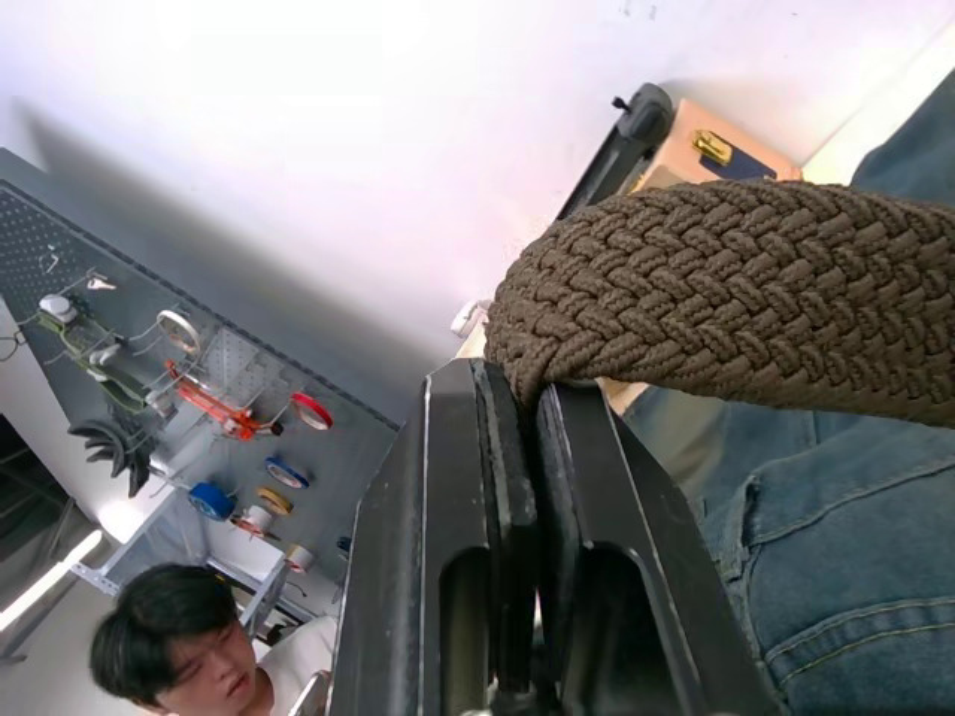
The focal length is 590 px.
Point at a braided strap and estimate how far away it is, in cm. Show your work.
Location: (791, 294)
Endpoints: (719, 396), (730, 182)
Size in pixels = √((730 - 719)² + (396 - 182)²) = 214 px
True size ≈ 3.0 cm
Depth = focal length · true size / size in pixels = 590 · 3.0 / 214 = 8.3 cm
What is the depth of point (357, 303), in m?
0.996
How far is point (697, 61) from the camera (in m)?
0.547
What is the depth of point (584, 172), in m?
0.679
